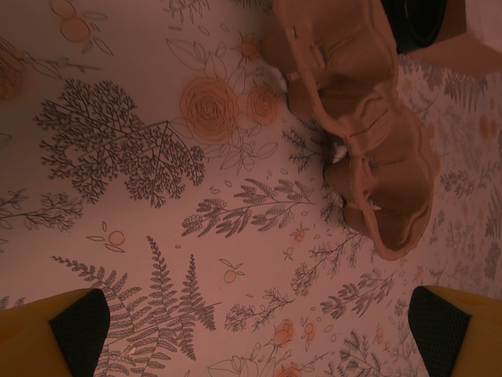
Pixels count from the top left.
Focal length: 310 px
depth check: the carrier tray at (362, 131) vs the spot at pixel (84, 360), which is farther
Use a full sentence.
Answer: Out of the carrier tray at (362, 131) and the spot at pixel (84, 360), the one further from the camera is the carrier tray at (362, 131).
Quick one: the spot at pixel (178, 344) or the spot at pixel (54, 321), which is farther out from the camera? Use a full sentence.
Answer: Looking at the spot at pixel (54, 321) and the spot at pixel (178, 344), the one further back is the spot at pixel (178, 344).
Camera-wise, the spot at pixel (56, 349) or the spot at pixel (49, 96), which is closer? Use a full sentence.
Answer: Of the two, the spot at pixel (56, 349) and the spot at pixel (49, 96), the one nearest the camera is the spot at pixel (56, 349).
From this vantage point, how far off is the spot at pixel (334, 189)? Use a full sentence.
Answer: From the lens, the spot at pixel (334, 189) is about 25.6 cm away.
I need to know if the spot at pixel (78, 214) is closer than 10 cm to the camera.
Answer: no
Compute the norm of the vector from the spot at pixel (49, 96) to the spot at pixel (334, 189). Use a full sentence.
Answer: The real-world distance between the spot at pixel (49, 96) and the spot at pixel (334, 189) is approximately 20.2 cm.
